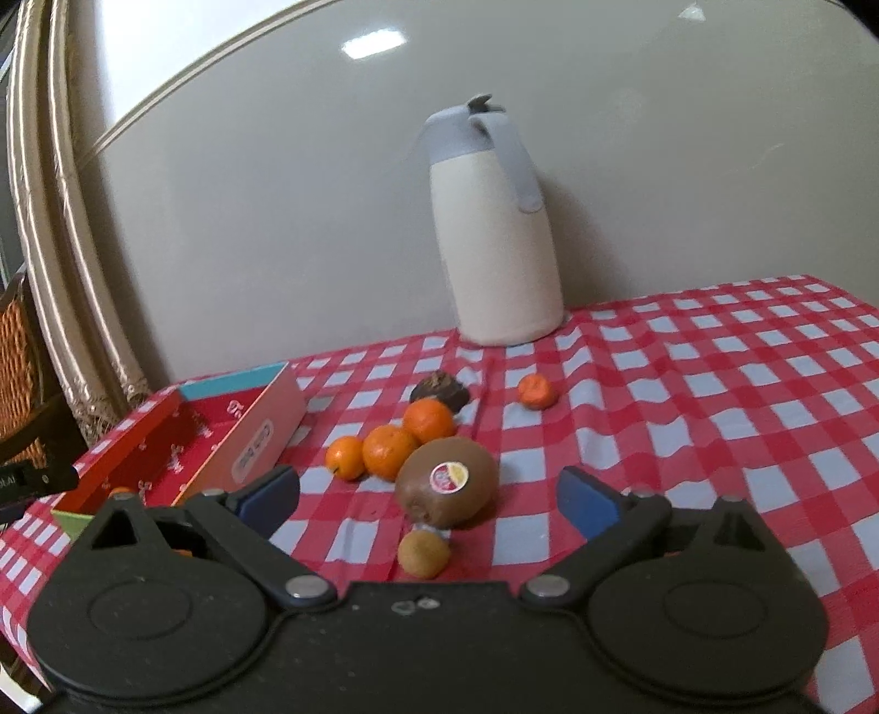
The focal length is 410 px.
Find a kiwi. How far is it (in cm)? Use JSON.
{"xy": [448, 481], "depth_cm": 20.1}
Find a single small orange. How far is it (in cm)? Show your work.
Location: (536, 391)
Edge pixels: (520, 380), (552, 405)
Apparent size = √((552 − 520)² + (405 − 380)²) = 41 px
Actual size ≈ 3.1 cm
Depth = focal length × actual size / apparent size = 410 × 3.1 / 41 = 31.0 cm
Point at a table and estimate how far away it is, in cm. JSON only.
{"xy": [714, 384], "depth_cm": 25.8}
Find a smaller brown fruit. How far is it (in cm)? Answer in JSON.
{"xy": [423, 555], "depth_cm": 18.2}
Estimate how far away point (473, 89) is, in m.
0.423
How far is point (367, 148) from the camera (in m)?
0.478
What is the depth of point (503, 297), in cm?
40.3
